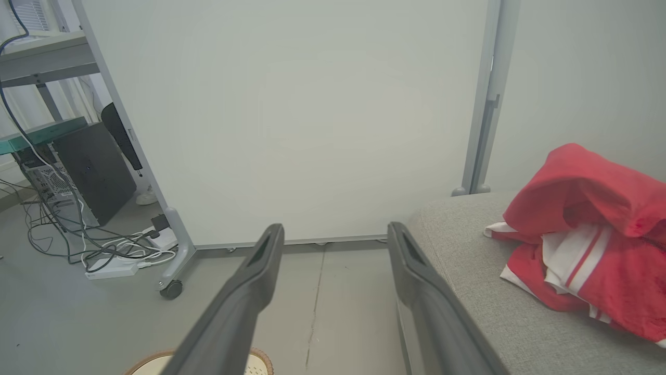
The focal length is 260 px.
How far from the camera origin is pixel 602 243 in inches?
9.09

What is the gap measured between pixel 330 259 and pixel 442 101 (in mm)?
578

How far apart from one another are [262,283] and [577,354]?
298 millimetres

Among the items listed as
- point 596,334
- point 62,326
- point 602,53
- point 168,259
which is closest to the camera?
point 596,334

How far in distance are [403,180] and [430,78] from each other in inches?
11.12

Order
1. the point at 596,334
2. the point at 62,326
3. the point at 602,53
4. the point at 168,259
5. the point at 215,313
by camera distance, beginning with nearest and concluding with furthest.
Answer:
1. the point at 215,313
2. the point at 596,334
3. the point at 602,53
4. the point at 62,326
5. the point at 168,259

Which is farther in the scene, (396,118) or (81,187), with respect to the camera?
(81,187)

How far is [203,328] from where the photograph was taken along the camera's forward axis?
62 mm

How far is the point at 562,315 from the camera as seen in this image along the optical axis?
0.807 feet

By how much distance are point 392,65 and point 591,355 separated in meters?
0.601

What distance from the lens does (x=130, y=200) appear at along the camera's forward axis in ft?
4.984

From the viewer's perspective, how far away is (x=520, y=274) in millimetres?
285

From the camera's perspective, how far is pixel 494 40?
58.7 centimetres

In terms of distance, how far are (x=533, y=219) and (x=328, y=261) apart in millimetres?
648

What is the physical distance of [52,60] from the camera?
0.641 metres

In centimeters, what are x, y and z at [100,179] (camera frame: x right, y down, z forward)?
(-119.4, -4.7, 131.4)

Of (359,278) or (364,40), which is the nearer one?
(364,40)

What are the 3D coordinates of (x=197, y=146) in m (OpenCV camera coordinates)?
(-0.372, -0.118, 0.722)

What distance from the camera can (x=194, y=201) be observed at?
81.1cm

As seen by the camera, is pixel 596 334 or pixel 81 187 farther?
pixel 81 187

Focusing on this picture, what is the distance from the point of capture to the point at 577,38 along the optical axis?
562mm

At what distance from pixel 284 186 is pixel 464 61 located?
573mm

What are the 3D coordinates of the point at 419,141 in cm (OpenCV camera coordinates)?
(24.1, -12.8, 70.3)
